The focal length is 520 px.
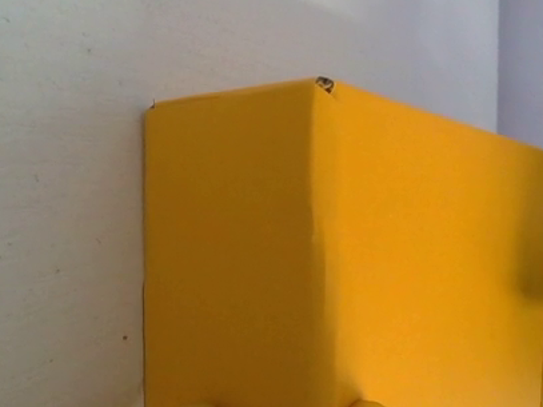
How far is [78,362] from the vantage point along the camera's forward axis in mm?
89

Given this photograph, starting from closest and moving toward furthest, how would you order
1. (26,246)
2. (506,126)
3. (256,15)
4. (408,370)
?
(26,246) < (408,370) < (256,15) < (506,126)

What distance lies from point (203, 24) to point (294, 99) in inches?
2.26

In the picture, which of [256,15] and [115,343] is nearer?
[115,343]

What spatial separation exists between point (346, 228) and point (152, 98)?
0.168 feet

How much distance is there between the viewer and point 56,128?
8.7cm

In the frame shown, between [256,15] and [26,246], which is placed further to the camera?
[256,15]

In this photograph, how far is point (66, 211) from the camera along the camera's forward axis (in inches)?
3.47

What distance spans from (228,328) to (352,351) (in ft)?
0.070

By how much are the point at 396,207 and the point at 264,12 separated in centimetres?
8.6

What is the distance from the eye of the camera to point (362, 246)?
90mm

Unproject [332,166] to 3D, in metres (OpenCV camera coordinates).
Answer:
(0.010, -0.006, 0.084)

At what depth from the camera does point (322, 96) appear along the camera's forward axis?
8.1cm

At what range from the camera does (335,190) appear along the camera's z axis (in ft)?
0.276

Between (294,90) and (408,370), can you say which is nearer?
(294,90)

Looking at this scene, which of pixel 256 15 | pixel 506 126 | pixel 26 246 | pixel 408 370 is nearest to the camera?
pixel 26 246

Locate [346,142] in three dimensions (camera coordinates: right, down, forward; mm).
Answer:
(12, -10, 87)

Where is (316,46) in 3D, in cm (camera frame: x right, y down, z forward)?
(1.6, -5.6, 19.2)

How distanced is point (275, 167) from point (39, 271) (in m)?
0.042

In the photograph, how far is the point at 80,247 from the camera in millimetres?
91

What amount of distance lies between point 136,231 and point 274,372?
4.1 centimetres

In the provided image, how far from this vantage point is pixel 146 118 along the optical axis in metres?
0.102

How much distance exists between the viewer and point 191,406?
90 millimetres
